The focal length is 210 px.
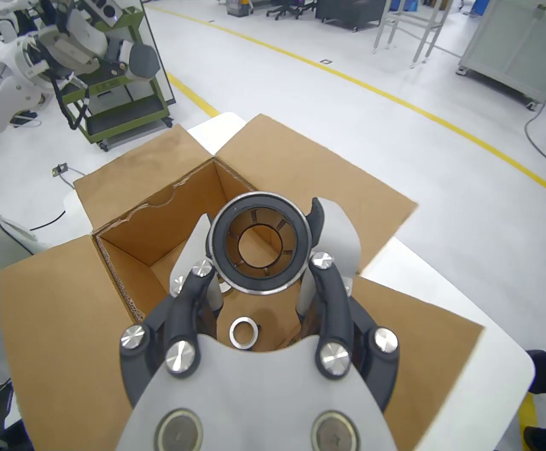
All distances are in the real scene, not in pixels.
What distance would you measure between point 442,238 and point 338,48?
2.477 meters

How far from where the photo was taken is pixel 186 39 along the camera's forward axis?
2699mm

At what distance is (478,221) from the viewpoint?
3.631ft

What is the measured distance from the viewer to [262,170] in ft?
1.064

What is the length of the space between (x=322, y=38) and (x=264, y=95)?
154.8 centimetres

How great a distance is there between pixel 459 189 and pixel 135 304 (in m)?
1.729

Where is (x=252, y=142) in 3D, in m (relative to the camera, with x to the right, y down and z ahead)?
(-0.024, -0.130, 0.352)

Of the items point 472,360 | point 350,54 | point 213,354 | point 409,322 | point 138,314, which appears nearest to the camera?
point 213,354

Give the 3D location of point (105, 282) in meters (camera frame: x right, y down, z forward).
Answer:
(-0.205, 0.083, 0.250)

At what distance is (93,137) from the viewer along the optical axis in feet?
4.630

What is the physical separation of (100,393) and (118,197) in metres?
0.260

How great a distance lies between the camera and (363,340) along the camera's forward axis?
69 millimetres

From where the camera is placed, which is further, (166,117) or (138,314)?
(166,117)

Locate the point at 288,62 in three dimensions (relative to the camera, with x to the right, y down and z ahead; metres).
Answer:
(0.246, -1.717, 2.177)

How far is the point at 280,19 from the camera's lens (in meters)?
2.978

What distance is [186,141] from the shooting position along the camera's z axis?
38.1 centimetres

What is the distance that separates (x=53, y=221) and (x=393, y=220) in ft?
5.798

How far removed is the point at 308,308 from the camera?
88 mm

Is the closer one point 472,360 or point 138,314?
point 138,314

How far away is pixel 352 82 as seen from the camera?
1.894 m

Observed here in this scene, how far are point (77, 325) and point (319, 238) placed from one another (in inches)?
11.22

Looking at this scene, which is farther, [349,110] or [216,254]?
[349,110]

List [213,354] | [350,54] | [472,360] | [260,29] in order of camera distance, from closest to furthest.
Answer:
[213,354] < [472,360] < [350,54] < [260,29]
